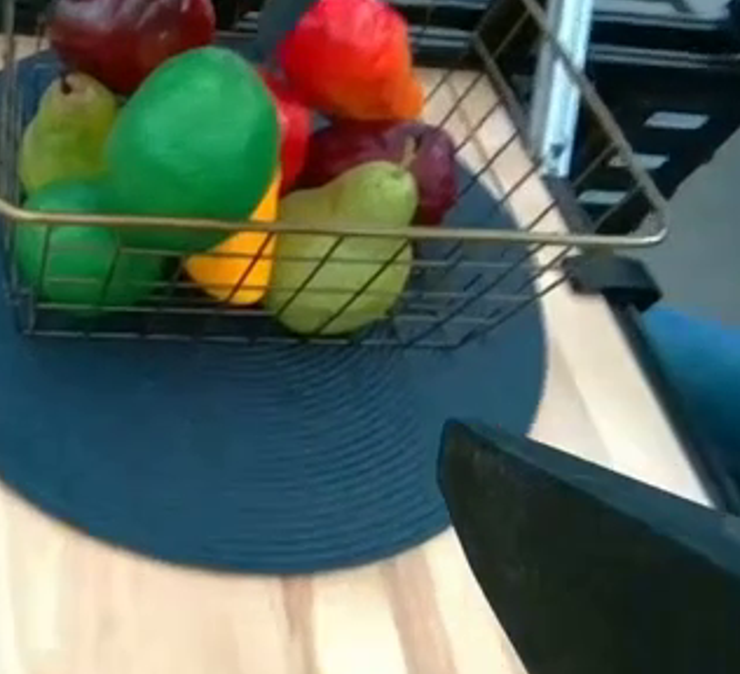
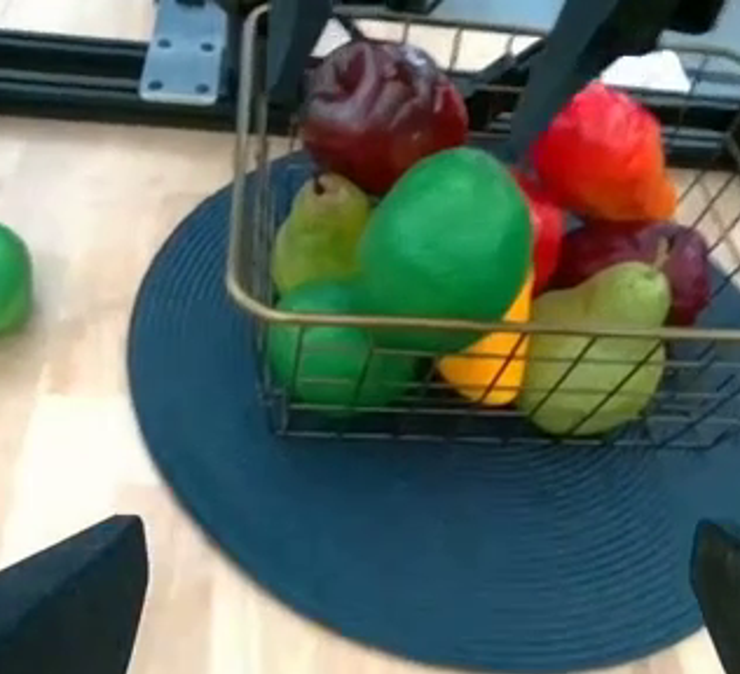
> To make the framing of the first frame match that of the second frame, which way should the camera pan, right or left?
left
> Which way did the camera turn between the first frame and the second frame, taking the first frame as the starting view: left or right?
left
